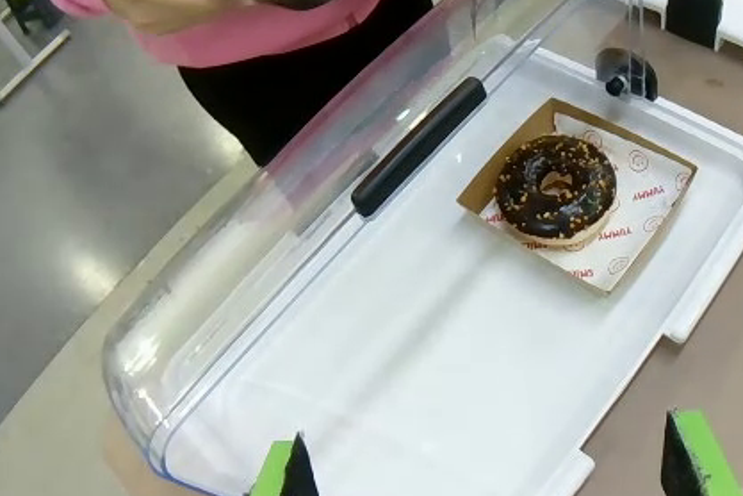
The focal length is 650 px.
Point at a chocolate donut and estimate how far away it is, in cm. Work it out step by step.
Location: (555, 188)
Edge pixels: (498, 173), (610, 205)
Size in the image = sqrt((610 - 498)^2 + (205 - 173)^2) = 116 px
Actual size: about 9.0 cm
Distance from the camera = focal length * actual size / size in the image = 650 * 9.0 / 116 = 50.4 cm
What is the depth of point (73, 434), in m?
1.48
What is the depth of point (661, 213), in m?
0.48
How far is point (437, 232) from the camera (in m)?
0.52
